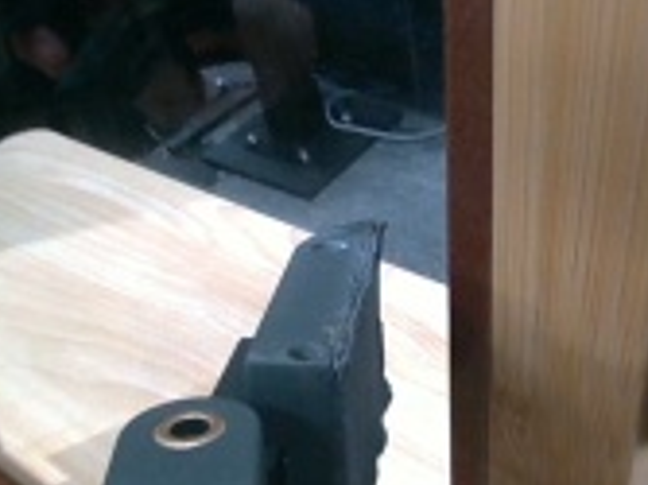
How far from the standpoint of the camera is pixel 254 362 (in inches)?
2.91

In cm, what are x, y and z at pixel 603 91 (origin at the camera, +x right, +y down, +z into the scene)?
(2.4, -1.3, 7.0)

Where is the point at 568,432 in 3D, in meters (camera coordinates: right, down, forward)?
(0.025, 0.020, 0.085)

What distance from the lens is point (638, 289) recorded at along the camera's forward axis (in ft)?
0.25

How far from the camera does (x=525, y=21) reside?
0.238 ft

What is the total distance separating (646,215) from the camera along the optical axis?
73 millimetres

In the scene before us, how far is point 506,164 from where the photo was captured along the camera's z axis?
0.263ft

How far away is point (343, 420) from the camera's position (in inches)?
2.93

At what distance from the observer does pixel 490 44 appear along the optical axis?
7.6 centimetres

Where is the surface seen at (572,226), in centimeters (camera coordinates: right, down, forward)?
(2.4, -0.1, 7.8)

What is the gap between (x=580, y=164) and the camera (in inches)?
2.94

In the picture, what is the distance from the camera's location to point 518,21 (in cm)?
7.3
